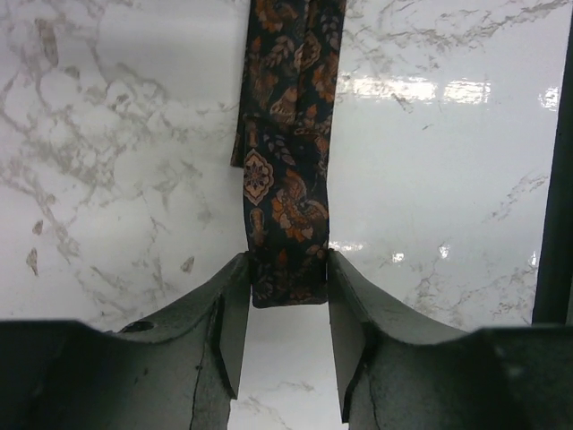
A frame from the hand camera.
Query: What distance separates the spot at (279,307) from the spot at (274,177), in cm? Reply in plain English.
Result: The real-world distance between the spot at (279,307) and the spot at (274,177) is approximately 10.4 centimetres.
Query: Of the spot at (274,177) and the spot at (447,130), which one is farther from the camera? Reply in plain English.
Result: Checking the spot at (447,130) against the spot at (274,177), the farther from the camera turns out to be the spot at (447,130).
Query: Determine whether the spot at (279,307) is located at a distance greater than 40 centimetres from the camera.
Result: no
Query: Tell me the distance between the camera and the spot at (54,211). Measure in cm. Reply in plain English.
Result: From where the picture was taken, the spot at (54,211) is about 20.4 centimetres away.
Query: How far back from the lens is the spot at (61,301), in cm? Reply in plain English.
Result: Measured from the camera, the spot at (61,301) is 20.9 centimetres away.
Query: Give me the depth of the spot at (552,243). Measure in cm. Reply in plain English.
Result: Seen from the camera, the spot at (552,243) lies at a depth of 21.7 centimetres.
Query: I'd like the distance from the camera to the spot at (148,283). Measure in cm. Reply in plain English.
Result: In this image, the depth of the spot at (148,283) is roughly 21.0 centimetres.
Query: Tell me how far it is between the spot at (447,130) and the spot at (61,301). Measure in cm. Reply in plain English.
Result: The distance separating the spot at (447,130) and the spot at (61,301) is roughly 25.3 centimetres.
